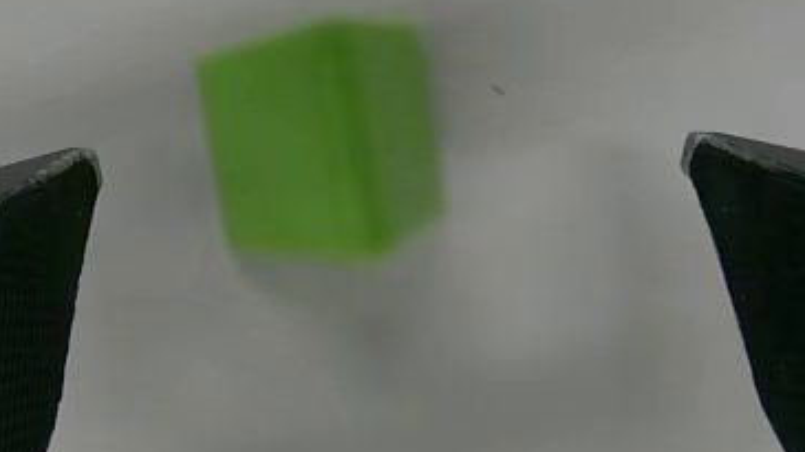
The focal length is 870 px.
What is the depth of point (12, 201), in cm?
7.7
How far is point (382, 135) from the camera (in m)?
0.125
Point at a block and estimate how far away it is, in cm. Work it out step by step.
Pixel: (323, 137)
Endpoints: (304, 26), (345, 260)
Span in the image = √((345 - 304)² + (260 - 26)²) = 238 px
Actual span ≈ 3.4 cm
Distance from the camera = focal length × actual span / span in the image = 870 × 3.4 / 238 = 12.4 cm
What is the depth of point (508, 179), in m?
0.128
